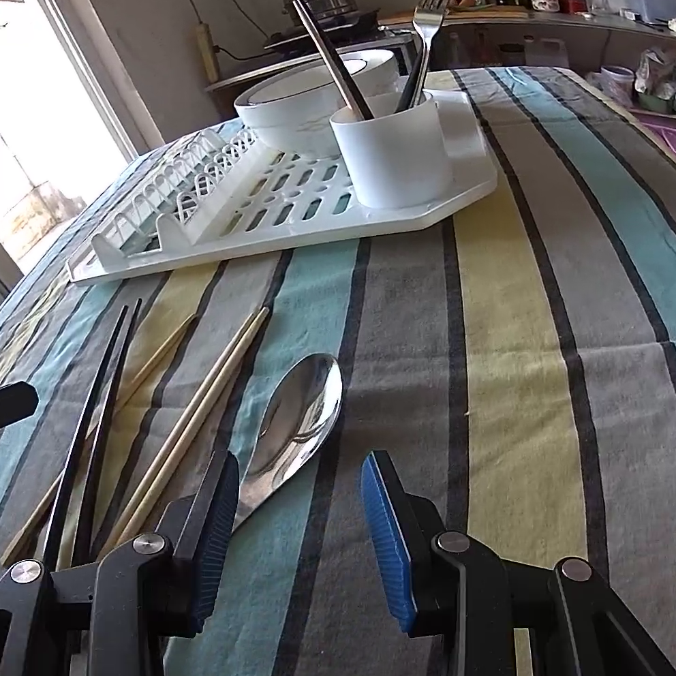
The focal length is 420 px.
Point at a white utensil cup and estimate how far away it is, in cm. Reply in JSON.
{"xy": [395, 152], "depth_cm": 21.4}
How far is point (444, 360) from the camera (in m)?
0.174
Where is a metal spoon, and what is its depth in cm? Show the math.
Position in the image: (300, 413)
Edges: (257, 509), (329, 354)
Apparent size = √((329 − 257)² + (509 − 354)²) = 171 px
Physical size ≈ 7.3 cm
Depth = focal length × physical size / apparent size = 420 × 7.3 / 171 = 17.9 cm
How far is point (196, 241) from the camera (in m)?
0.309
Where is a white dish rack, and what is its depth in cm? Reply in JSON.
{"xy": [463, 188], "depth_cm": 22.2}
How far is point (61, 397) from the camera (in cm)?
25.4
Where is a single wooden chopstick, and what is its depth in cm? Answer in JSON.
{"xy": [157, 358], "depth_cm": 24.1}
